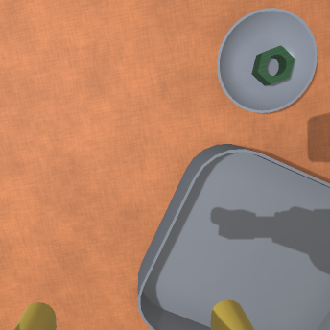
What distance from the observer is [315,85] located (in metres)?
0.420

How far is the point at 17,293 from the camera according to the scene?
43.5cm

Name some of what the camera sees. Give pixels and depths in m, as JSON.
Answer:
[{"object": "nut", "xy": [282, 62], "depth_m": 0.396}, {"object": "bin", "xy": [270, 257], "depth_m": 0.453}, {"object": "bowl", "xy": [257, 40], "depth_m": 0.401}]

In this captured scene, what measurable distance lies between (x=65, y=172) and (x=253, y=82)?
27.1 cm

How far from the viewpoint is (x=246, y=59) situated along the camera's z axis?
0.404m

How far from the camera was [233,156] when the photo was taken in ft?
1.391

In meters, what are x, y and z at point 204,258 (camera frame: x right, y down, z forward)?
(0.056, 0.135, 0.446)

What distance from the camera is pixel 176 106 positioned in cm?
41.0

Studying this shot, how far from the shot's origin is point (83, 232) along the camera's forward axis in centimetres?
42.8

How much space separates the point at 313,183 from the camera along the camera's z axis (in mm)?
439

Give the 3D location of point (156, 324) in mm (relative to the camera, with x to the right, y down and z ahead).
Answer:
(-13, 216, 407)

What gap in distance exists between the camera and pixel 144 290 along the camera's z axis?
1.466ft
